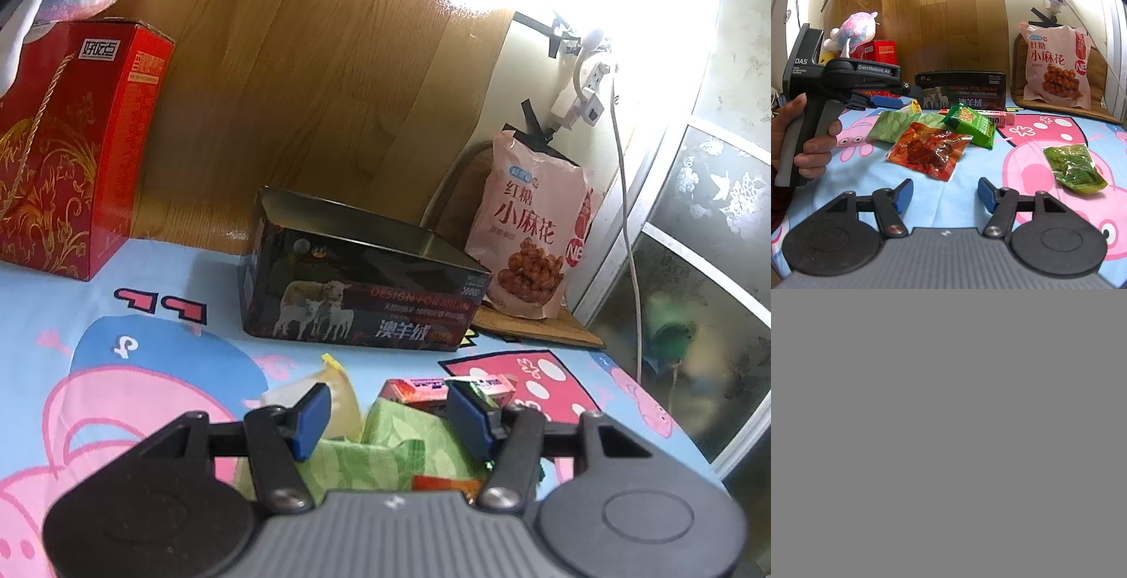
The open black box @ <960, 91> has a depth from the camera of 33.9 centimetres.
The distance from the camera to the plush toy @ <857, 29> minus the distance to the green packet @ <971, 125> comes out to 14.5 centimetres.
Going straight from the cartoon-print sheet @ <864, 189> to the pink bag @ <1056, 67> covers 47.6 centimetres.
The range from the camera to the pink bag @ <1056, 67> is 32.3 centimetres.
From the lens, the cartoon-print sheet @ <864, 189> is about 16.5 centimetres away.
The photo places the pink carton @ <1002, 117> at a depth of 26.2 centimetres.
Looking through the camera, point <857, 237> is about 4.8 centimetres away.
